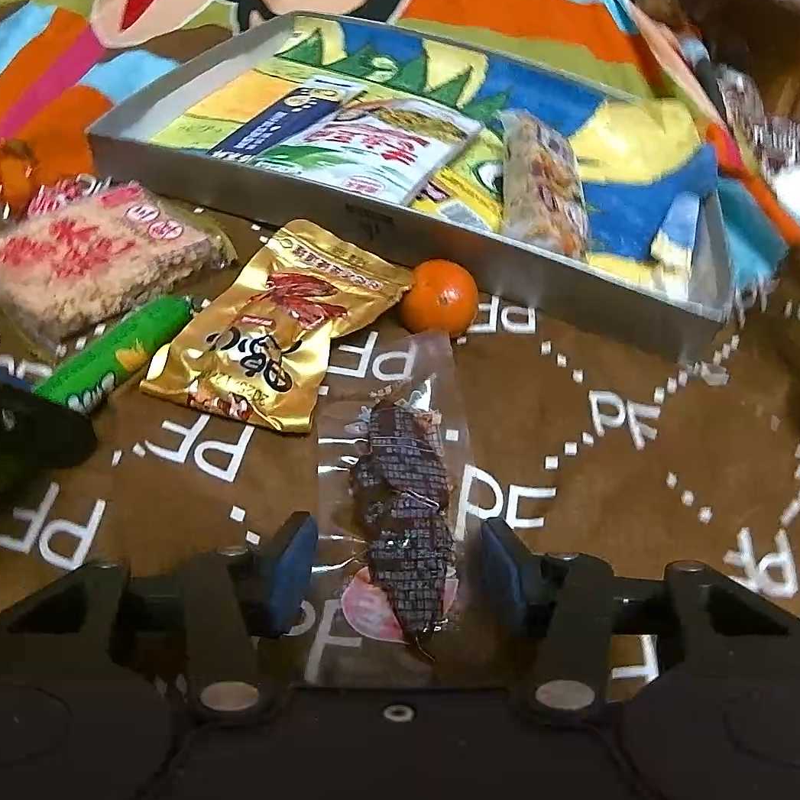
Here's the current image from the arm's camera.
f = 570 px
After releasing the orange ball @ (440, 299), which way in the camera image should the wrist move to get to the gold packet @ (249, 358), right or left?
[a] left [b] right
[a] left
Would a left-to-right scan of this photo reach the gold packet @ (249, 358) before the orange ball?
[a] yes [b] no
[a] yes
